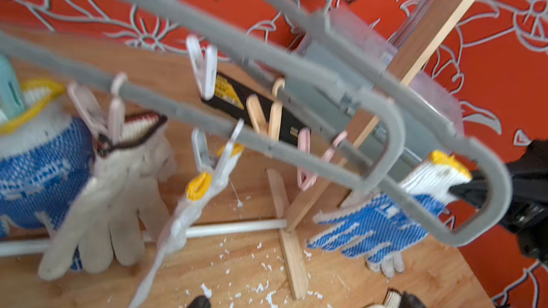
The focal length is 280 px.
Scanning the image column by column from right to left, which do you reach first, the dotted twin at pixel (17, 177) or the edge-on glove at pixel (182, 210)? Return JSON.
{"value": "the edge-on glove"}

To put the edge-on glove at pixel (182, 210) on the opposite side of the dotted twin at pixel (17, 177) in the camera's view, should it be moved right or left? Return JSON.
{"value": "left"}

To look directly at the dark-cuffed glove at pixel (117, 189), should a person facing the camera head-on turn right or left? Return JSON.
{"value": "right"}

If you faced the camera, which of your ears, left or right, would be farther from the dark-cuffed glove at pixel (117, 189)? Return JSON.
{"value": "left"}

